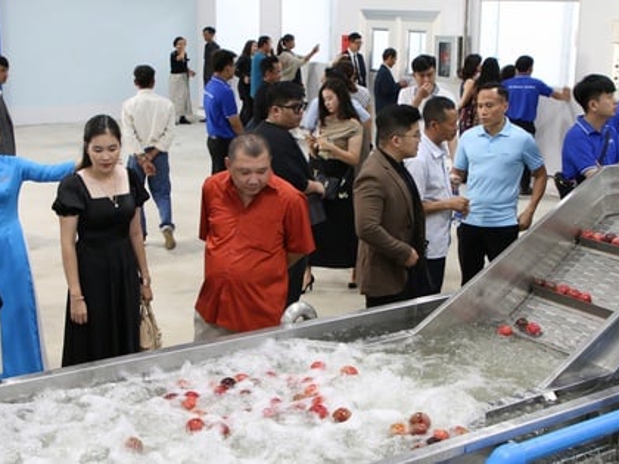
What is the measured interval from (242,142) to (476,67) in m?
6.64

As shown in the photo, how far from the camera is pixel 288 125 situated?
15.1ft

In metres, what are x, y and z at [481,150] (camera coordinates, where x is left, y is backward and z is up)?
(-0.87, -4.59, 0.41)

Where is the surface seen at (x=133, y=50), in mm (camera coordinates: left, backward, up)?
(3019, -15354, 3107)

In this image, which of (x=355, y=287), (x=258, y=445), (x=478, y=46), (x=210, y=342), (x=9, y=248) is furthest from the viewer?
(x=478, y=46)

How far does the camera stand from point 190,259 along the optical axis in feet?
22.5

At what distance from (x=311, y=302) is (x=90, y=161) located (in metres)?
2.51

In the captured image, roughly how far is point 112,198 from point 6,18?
11.6 meters

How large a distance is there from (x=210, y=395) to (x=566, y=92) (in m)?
7.26

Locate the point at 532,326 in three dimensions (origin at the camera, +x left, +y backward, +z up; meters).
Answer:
(-0.87, -3.52, -0.37)

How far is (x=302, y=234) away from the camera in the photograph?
364cm

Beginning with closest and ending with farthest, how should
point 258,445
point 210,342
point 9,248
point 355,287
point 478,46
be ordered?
1. point 258,445
2. point 210,342
3. point 9,248
4. point 355,287
5. point 478,46

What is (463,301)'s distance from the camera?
360 cm

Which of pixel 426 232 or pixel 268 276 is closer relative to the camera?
pixel 268 276

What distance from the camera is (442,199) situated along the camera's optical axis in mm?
4446

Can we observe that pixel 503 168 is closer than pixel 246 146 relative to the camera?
No

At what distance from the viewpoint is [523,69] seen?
360 inches

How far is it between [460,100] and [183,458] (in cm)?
804

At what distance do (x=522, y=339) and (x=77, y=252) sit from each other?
1830 mm

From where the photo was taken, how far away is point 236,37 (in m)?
16.0

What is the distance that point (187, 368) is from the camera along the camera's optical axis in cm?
305

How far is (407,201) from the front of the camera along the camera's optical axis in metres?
3.86

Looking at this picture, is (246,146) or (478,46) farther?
(478,46)
